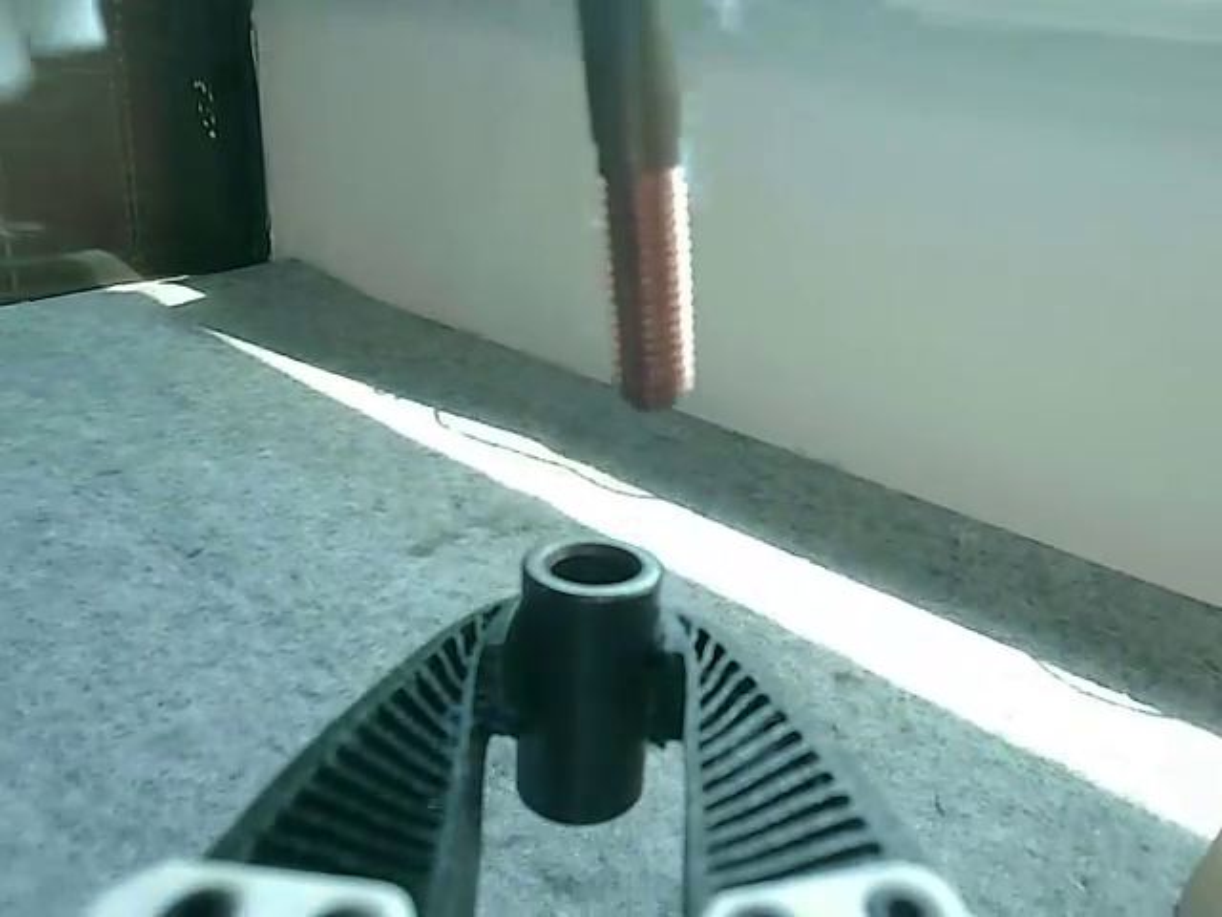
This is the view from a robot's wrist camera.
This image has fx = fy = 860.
Width of the dark upright sleeve at (x=581, y=679) please.
a. 1.1 cm
b. 0.6 cm
c. 2.1 cm
-> c
At what distance from the camera does the dark upright sleeve at (x=581, y=679) appear?
a. 3.2 cm
b. 11.3 cm
c. 1.7 cm
d. 6.0 cm
-> b
Guess the length of the dark upright sleeve at (x=581, y=679).
a. 26.0 cm
b. 13.8 cm
c. 7.4 cm
d. 3.9 cm
-> d
